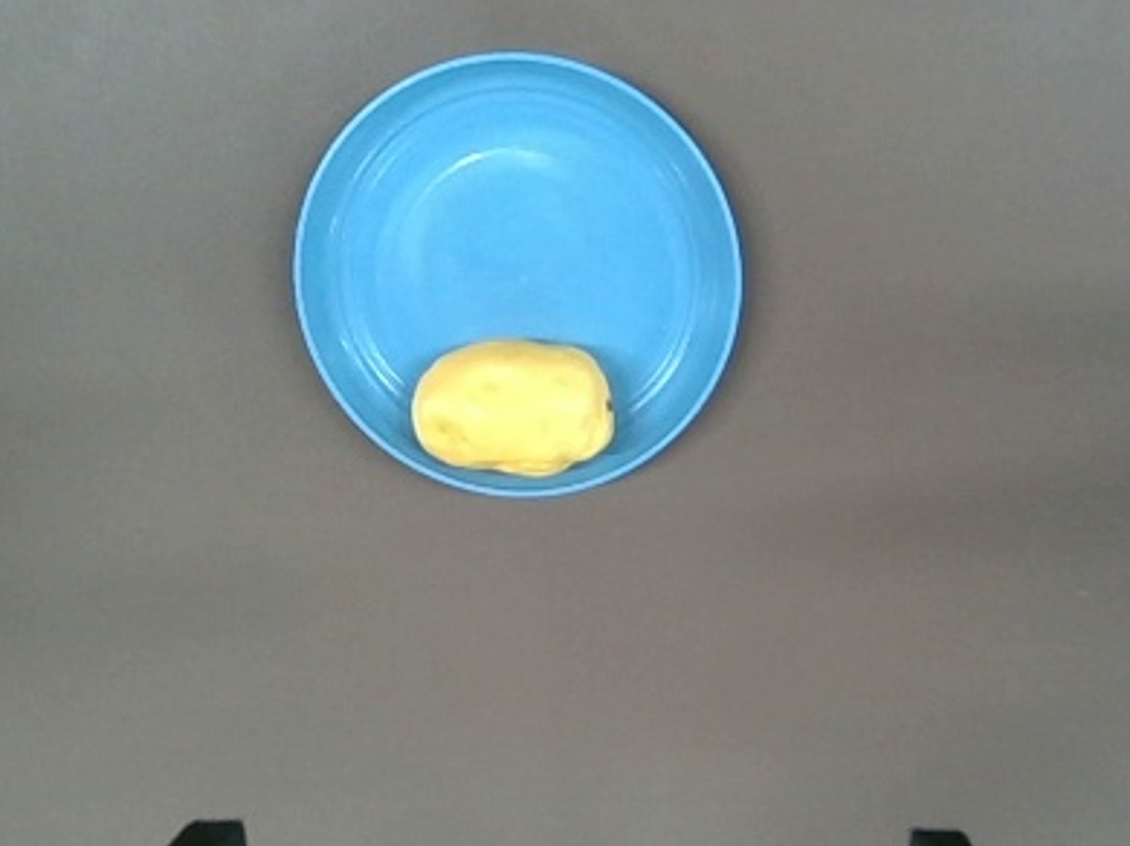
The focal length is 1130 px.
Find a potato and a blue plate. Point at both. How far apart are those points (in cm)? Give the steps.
Potato: pixel (514, 404), depth ≈ 48.5 cm
Blue plate: pixel (496, 175), depth ≈ 50.3 cm
Gap across the image ≈ 10.4 cm
Depth gap = 50.3 - 48.5 = 1.8 cm
Straight-line distance = sqrt(gap across the image^2 + depth gap^2) = sqrt(10.4^2 + 1.8^2) = 10.6 cm
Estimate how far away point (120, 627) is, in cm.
56.4
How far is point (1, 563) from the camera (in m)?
0.554
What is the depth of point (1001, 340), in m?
0.529
